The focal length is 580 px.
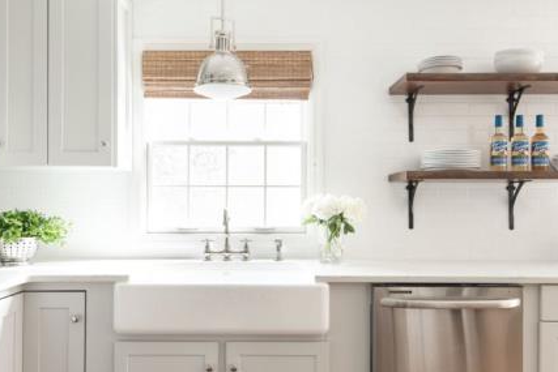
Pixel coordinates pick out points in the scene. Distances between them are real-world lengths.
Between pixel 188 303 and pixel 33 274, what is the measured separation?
664 millimetres

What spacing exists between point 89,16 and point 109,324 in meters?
1.43

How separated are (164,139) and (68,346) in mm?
1239

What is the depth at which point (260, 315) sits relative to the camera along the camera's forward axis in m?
2.29

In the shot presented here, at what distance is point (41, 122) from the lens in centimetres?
273

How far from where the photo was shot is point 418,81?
2859 mm

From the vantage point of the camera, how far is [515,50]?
2.93 meters

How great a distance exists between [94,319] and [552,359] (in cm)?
192

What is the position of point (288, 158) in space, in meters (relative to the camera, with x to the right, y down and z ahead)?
(0.05, -0.15, 3.21)

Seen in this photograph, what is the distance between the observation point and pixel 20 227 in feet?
8.80

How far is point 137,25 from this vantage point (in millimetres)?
3147

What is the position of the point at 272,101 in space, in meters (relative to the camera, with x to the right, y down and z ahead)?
(-0.04, -0.46, 3.20)

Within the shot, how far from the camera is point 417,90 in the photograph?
9.99 ft

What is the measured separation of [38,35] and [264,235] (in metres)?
1.48

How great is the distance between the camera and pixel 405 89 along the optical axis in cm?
300

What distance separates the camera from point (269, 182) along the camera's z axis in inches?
126

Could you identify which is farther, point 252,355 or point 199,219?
point 199,219

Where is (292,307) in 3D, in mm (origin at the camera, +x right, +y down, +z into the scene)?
(51, 484, 2296)

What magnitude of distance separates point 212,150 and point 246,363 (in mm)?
1263

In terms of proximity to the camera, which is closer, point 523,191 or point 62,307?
point 62,307

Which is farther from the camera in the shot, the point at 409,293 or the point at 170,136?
the point at 170,136
